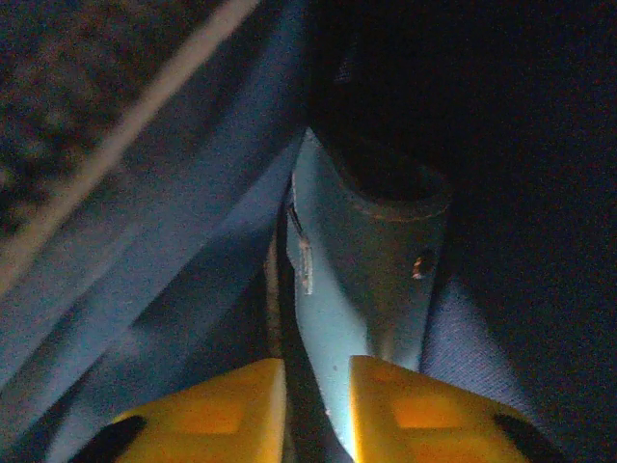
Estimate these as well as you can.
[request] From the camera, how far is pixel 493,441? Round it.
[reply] 6 centimeters
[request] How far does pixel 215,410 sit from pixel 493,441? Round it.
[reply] 5 centimeters
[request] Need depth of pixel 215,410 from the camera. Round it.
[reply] 7 centimeters
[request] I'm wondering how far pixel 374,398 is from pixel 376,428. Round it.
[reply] 1 centimeter
